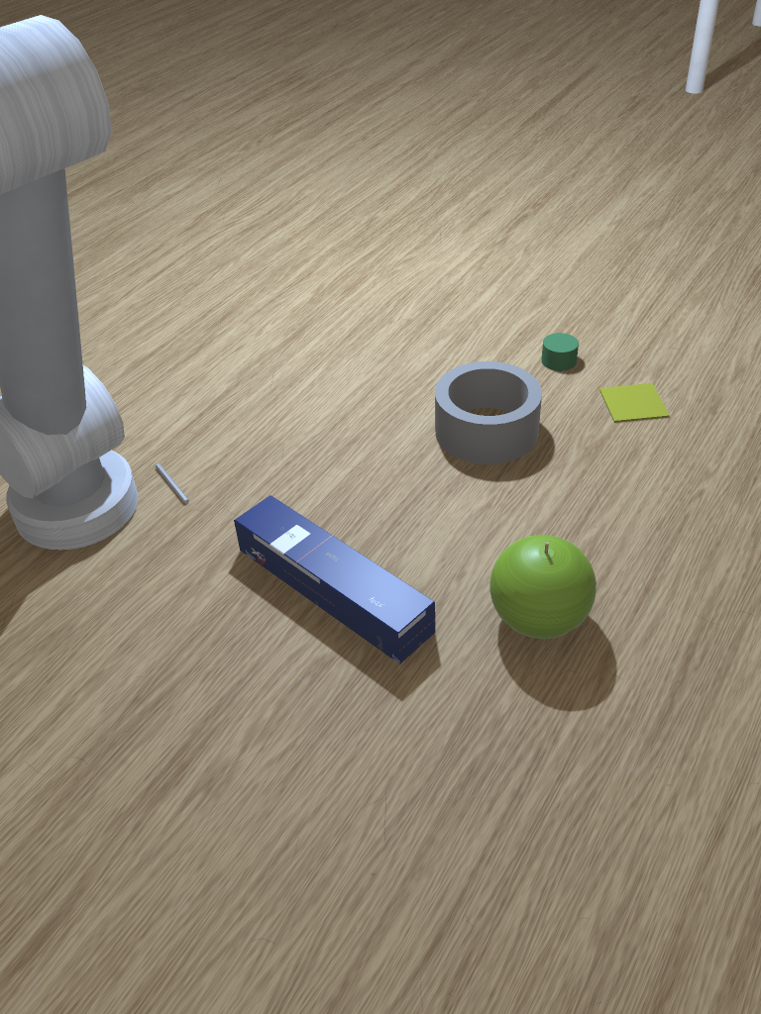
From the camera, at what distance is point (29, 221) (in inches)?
23.99

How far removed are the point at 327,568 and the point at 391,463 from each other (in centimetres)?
18.3

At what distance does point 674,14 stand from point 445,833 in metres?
1.789

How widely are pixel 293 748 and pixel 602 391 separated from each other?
1.652 ft

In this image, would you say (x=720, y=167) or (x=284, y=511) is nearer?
(x=284, y=511)

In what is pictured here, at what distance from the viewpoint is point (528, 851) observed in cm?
62.3

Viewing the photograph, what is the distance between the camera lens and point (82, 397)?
2.562 ft

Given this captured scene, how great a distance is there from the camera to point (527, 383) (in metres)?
0.918

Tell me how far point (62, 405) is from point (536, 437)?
0.434 metres

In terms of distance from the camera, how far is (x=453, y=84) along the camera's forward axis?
5.395ft

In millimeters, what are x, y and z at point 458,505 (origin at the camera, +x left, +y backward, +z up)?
(-70, -868, 1)

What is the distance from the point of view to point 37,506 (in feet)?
2.752

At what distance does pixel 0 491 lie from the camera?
0.909 meters

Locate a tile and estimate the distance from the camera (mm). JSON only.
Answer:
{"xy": [633, 402], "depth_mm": 964}

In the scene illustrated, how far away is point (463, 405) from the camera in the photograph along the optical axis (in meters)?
0.962

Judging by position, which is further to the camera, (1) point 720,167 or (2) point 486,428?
(1) point 720,167

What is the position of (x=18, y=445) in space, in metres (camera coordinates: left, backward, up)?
(0.289, -0.764, 0.049)
